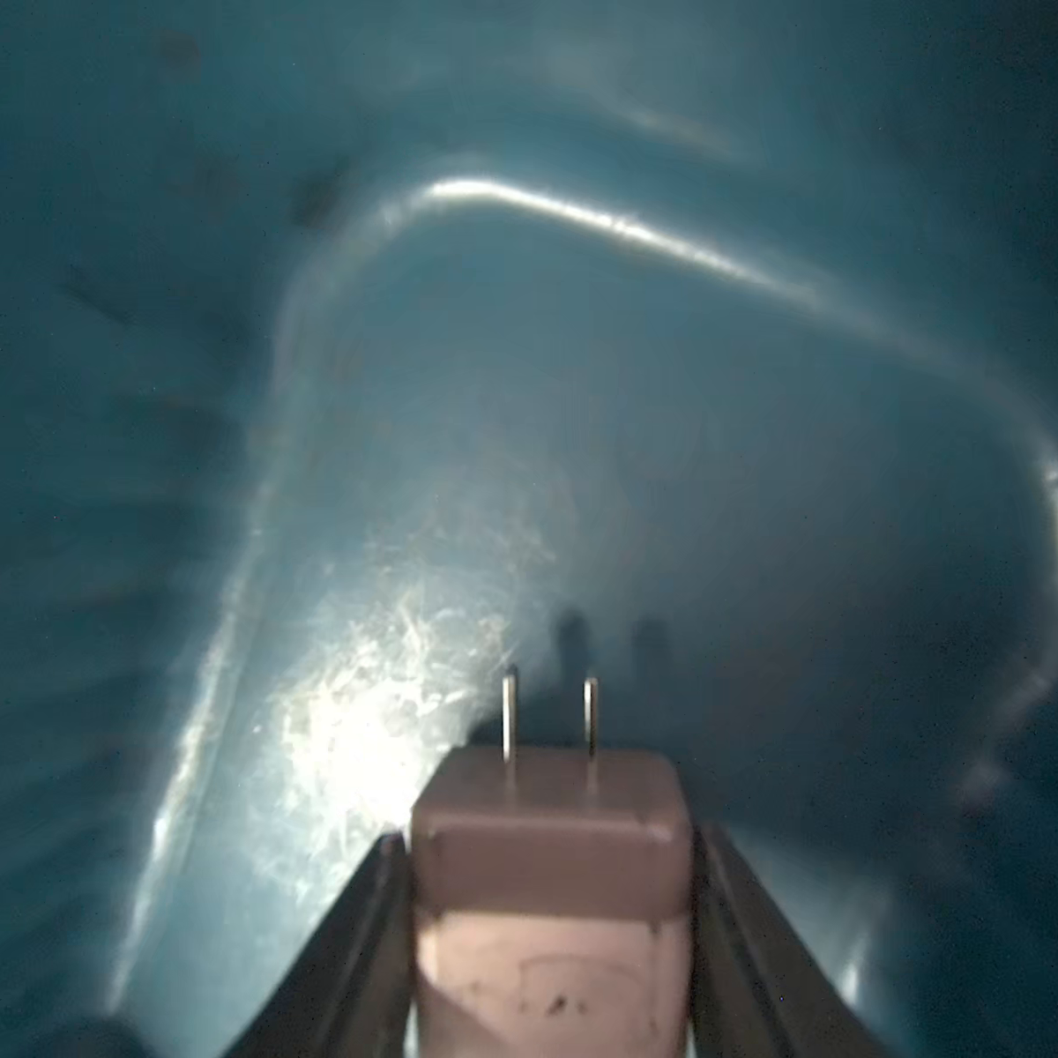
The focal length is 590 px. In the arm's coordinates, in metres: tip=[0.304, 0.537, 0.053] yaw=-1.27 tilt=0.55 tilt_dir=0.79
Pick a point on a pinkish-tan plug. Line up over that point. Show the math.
Pinkish-tan plug: at (549, 915)
Spot straight below the gripper: (546, 875)
Error right in the image: about 0.005 m
Error up in the image: about 0.005 m (measured parallel to the ground, though from here the point appears below the landing spot)
Image right, in the arm's axes = (cos(yaw), sin(yaw)) = (cos(-1.27), sin(-1.27)) = (0.296, -0.955)
Image up, in the arm's axes = (-sin(yaw), cos(yaw)) = (0.955, 0.296)
Move = error right * image right + error up * image up = 0.005 * (0.296, -0.955) + 0.005 * (0.955, 0.296) = (0.006, -0.003) m
Goal = tip + move = (0.304, 0.537) + (0.006, -0.003) = (0.310, 0.534) m
Length of the move = sqrt(0.006^2 + (-0.003)^2) = 0.007 m
Already lined up (within 0.02 m)? 0.007 < 0.02, so yes
